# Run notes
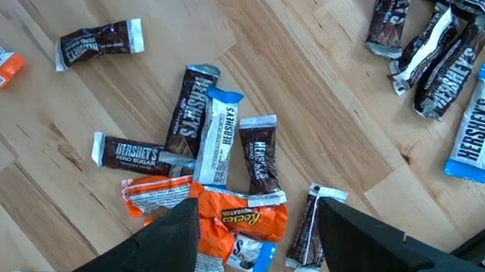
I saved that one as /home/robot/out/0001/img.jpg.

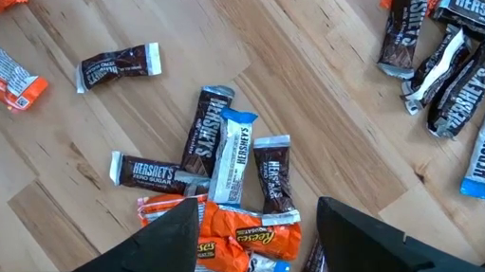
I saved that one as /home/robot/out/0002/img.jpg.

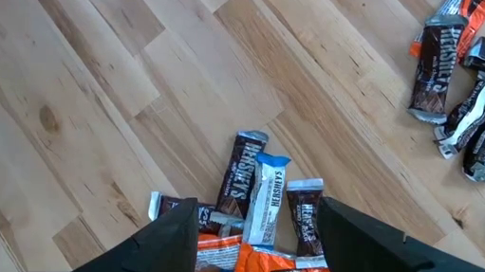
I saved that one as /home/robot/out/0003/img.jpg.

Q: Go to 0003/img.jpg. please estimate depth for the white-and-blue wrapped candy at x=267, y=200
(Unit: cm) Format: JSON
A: {"answer_cm": 26.4}
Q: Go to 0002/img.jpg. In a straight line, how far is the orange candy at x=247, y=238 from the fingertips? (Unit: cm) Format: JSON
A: {"answer_cm": 15.3}
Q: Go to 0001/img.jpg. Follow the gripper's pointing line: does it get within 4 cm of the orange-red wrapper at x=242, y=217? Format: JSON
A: {"answer": false}
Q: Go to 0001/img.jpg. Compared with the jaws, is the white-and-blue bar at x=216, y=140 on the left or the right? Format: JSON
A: {"answer": "left"}
